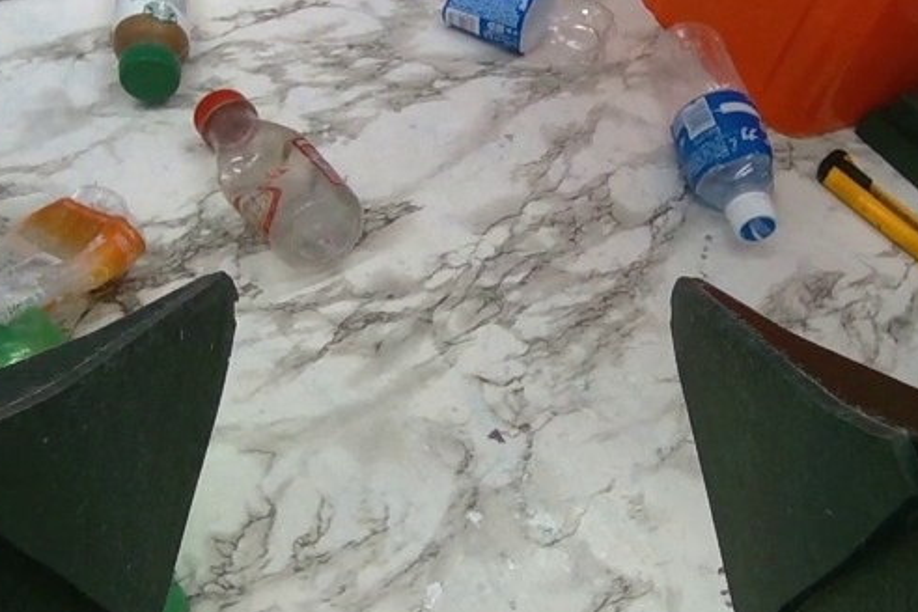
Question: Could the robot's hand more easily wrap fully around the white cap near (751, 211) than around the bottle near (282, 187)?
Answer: yes

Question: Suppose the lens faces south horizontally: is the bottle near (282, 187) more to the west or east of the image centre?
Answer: east

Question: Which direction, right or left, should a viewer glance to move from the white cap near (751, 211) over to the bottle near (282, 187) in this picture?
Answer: left

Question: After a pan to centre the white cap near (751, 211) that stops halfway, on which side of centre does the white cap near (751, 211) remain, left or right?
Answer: right

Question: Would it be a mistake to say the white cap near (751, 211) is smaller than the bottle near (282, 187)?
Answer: no

